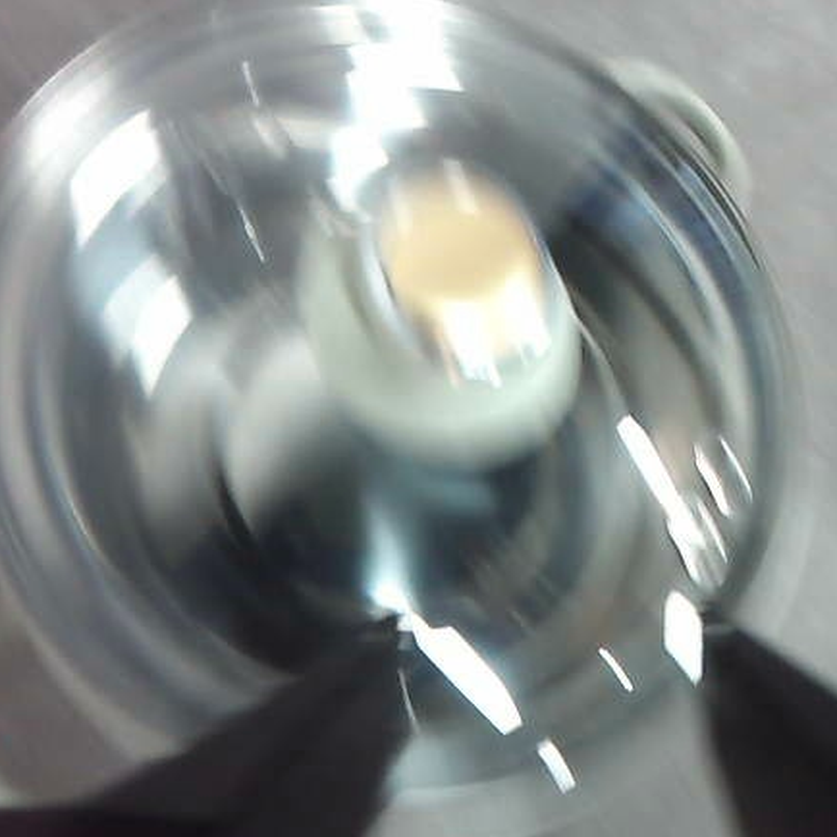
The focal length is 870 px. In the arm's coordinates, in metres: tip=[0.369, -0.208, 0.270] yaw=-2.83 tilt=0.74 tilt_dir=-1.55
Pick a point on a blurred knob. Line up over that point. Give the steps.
Blurred knob: at (450, 323)
Spot straight below the gripper: (431, 721)
Error right in the picture ~ -0.010 m (measured in the arm's xy plane; from this camera angle, the point appears right of the landing spot)
Error up in the picture ~ 0.084 m
Picture right, in the arm's axes = (cos(yaw), sin(yaw)) = (cos(-2.83), sin(-2.83)) = (-0.952, -0.307)
Picture up, in the arm's axes = (-sin(yaw), cos(yaw)) = (0.307, -0.952)
Move = error right * picture right + error up * picture up = -0.010 * (-0.952, -0.307) + 0.084 * (0.307, -0.952) = (0.035, -0.077) m
New position = tip + move = (0.369, -0.208) + (0.035, -0.077) = (0.404, -0.285) m
Length of the move = sqrt(0.035**2 + (-0.077)**2) = 0.085 m
Lined up before the move (within 0.02 m)? 0.085 >= 0.02, so no
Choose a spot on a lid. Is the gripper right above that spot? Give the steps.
Lid: at (209, 380)
Spot straight below the gripper: (431, 721)
Error right in the picture ~ -0.075 m
Error up in the picture ~ 0.109 m
Picture right, in the arm's axes = (cos(yaw), sin(yaw)) = (cos(-2.83), sin(-2.83)) = (-0.952, -0.307)
Picture up, in the arm's axes = (-sin(yaw), cos(yaw)) = (0.307, -0.952)
Move = error right * picture right + error up * picture up = -0.075 * (-0.952, -0.307) + 0.109 * (0.307, -0.952) = (0.105, -0.081) m
New position = tip + move = (0.369, -0.208) + (0.105, -0.081) = (0.474, -0.289) m
Length of the move = sqrt(0.105**2 + (-0.081)**2) = 0.133 m
Lined up (within 0.02 m)? 0.133 >= 0.02, so no
